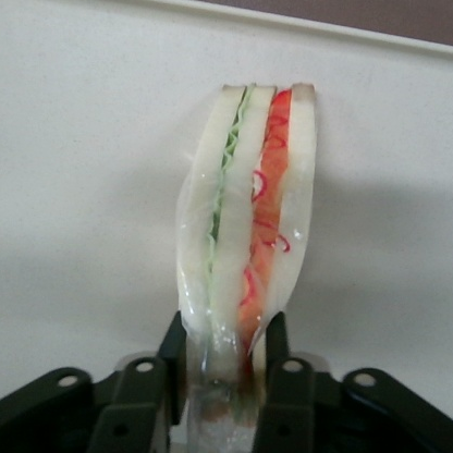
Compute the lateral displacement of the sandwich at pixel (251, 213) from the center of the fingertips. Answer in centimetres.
right 0.8 centimeters
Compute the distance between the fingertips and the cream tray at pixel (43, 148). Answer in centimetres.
13.7 centimeters
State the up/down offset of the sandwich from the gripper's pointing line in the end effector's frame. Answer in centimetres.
up 4.9 centimeters
